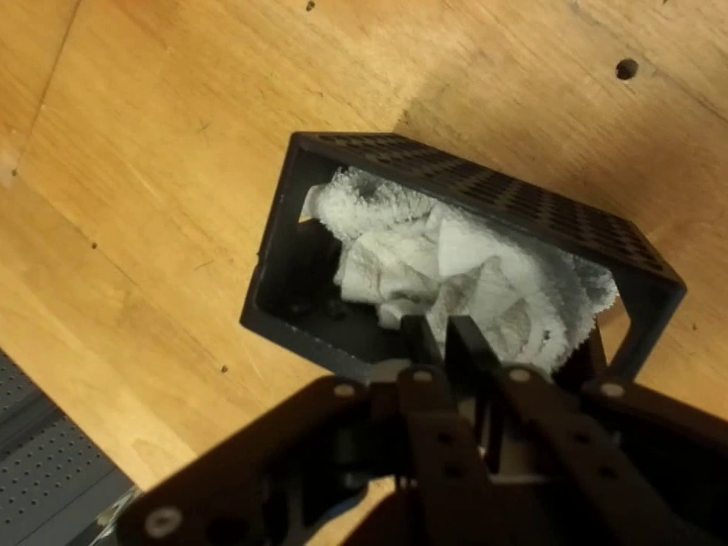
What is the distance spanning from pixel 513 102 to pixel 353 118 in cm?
8.8

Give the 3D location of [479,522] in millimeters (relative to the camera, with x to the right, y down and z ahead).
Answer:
(16, 34, 76)

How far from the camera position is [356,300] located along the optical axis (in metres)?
0.230

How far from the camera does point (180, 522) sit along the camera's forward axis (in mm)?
82

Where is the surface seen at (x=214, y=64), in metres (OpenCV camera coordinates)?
(-0.092, -0.129, 0.341)

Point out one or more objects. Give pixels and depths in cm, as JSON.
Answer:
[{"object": "crumpled white towel", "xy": [457, 258], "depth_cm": 20.3}]

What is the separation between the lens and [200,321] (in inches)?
15.44

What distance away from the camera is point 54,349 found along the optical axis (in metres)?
0.446

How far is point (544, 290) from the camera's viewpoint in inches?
7.69

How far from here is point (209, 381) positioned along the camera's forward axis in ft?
1.321

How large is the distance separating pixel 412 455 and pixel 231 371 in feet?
1.051

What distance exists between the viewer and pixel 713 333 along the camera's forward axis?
291 millimetres

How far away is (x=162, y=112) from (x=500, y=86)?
0.703ft

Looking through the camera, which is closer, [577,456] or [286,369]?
[577,456]

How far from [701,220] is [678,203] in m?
0.013

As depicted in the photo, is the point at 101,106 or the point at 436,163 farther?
the point at 101,106

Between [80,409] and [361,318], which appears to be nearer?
[361,318]

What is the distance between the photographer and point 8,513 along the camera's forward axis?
2.994ft
